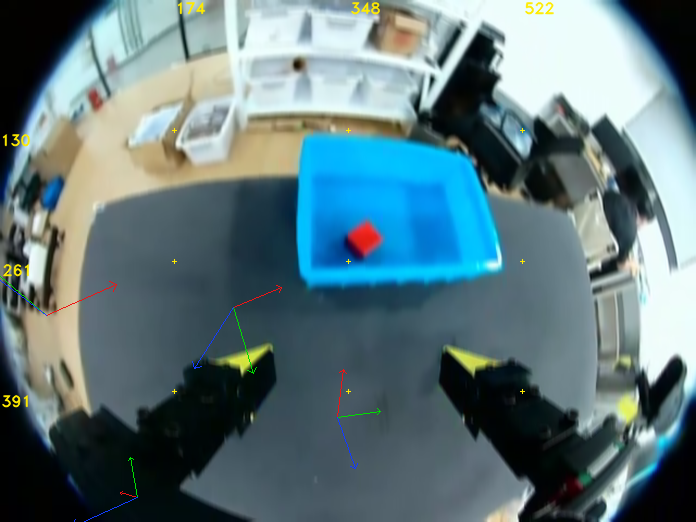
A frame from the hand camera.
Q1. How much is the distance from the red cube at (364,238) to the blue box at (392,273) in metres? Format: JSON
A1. {"answer_m": 0.064}

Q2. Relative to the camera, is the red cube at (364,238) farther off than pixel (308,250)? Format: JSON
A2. {"answer": true}

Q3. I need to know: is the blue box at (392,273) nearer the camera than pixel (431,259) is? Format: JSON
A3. {"answer": true}

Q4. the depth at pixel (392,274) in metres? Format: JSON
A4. {"answer_m": 0.202}

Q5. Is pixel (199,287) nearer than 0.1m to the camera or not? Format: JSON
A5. {"answer": false}

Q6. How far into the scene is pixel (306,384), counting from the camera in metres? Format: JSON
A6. {"answer_m": 0.222}

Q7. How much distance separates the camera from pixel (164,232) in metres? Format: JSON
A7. {"answer_m": 0.225}

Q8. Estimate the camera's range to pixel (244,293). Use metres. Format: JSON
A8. {"answer_m": 0.235}

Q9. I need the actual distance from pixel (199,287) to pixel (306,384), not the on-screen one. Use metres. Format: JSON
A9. {"answer_m": 0.166}

